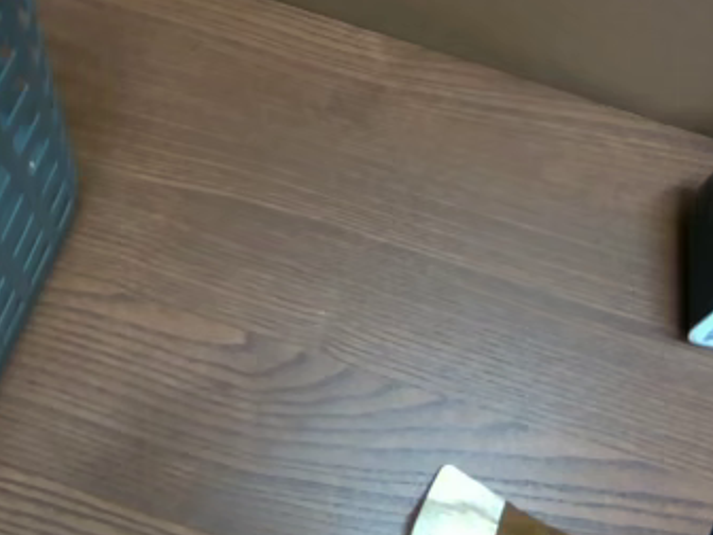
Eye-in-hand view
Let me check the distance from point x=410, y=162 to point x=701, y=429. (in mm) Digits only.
262
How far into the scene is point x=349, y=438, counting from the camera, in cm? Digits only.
42.0
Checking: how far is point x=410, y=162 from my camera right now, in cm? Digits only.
49.6
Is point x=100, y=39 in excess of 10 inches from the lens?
Yes
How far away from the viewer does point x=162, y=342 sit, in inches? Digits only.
16.8
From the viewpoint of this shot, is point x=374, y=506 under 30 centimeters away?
No
